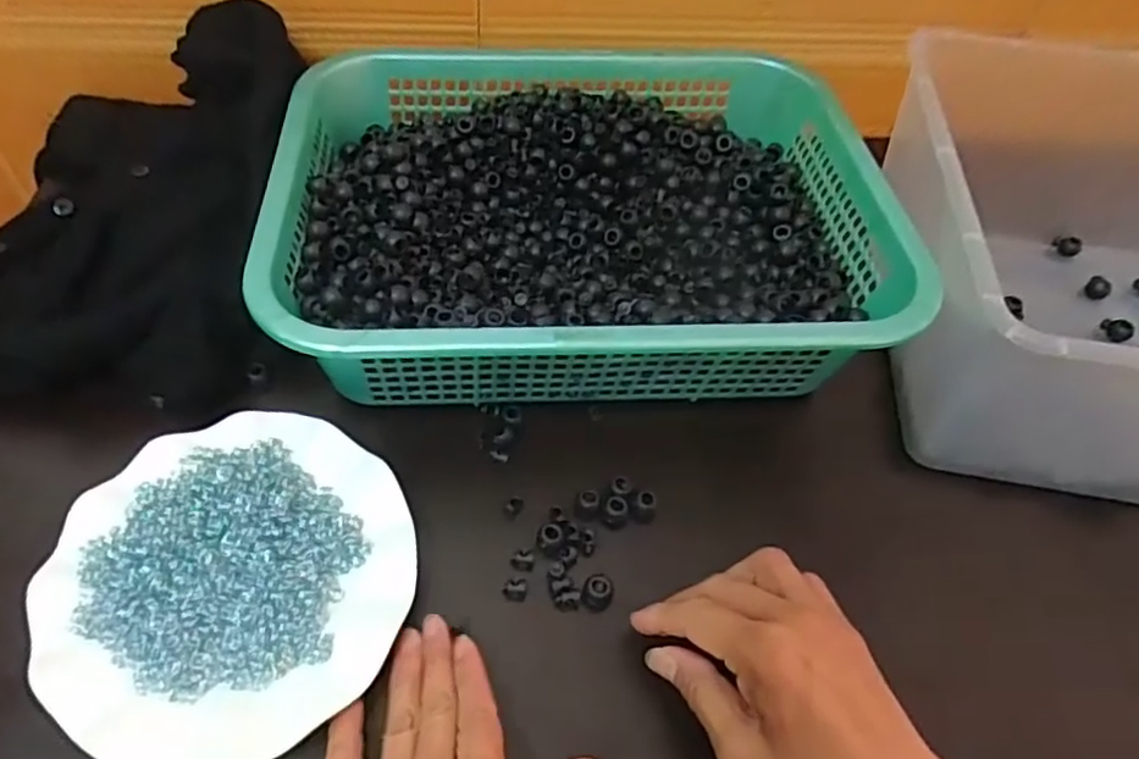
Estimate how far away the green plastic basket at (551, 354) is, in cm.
49.5
